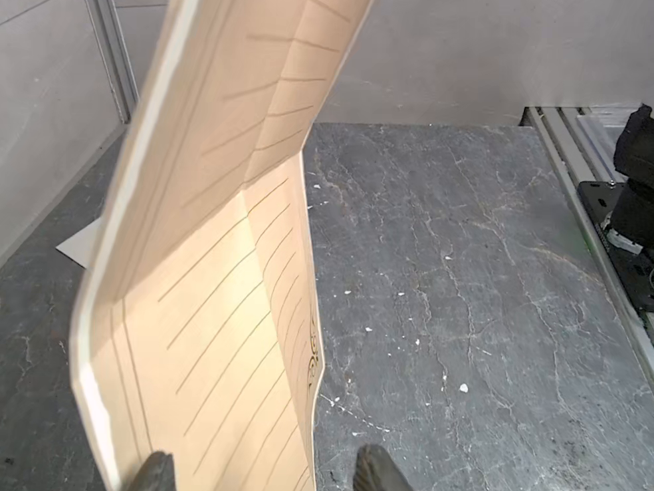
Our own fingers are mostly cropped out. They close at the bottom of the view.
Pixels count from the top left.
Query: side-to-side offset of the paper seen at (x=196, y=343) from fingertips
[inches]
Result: 0.7 left
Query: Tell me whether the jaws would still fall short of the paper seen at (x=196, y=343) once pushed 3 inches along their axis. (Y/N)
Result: N
